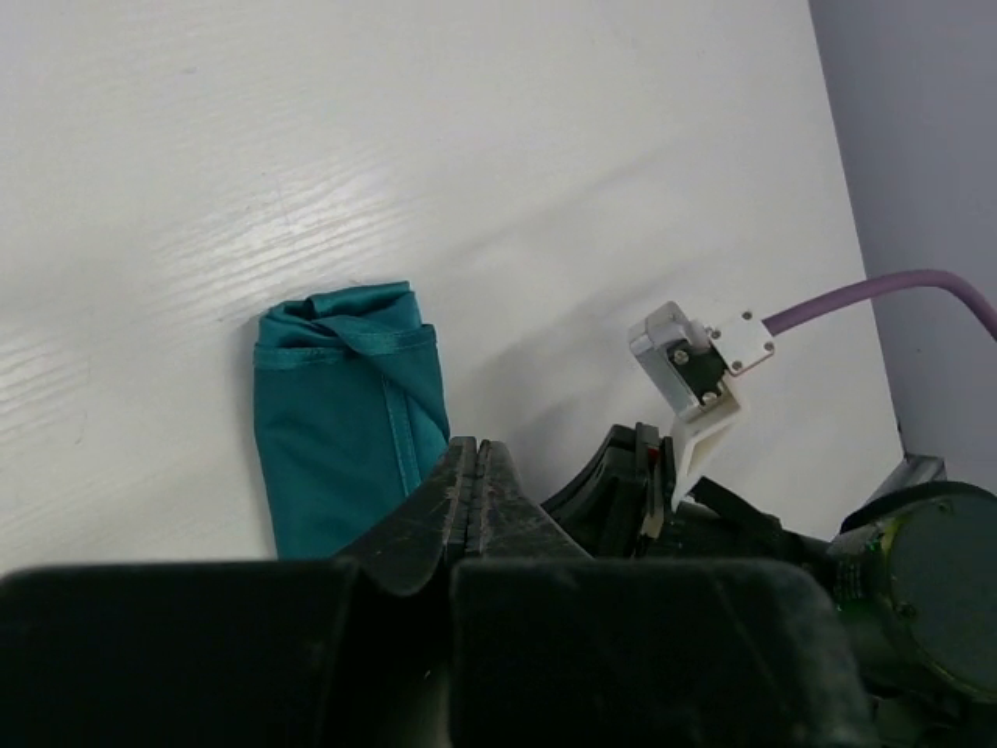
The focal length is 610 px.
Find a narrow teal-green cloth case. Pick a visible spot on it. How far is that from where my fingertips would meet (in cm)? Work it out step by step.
Where the fingertips would meet: pixel (478, 449), depth ≈ 14.9 cm
Narrow teal-green cloth case: pixel (351, 427), depth ≈ 26.5 cm
Forward = object depth − fingertip depth = 26.5 − 14.9 = 11.6 cm
Right of the fingertips ≈ -6.0 cm
Down from the fingertips ≈ 0.3 cm
Distance = √(forward² + right² + down²) = √(11.6² + (-6.0)² + 0.3²) = 13.1 cm
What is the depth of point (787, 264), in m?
0.463
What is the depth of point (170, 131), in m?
0.237
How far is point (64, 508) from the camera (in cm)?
22.4
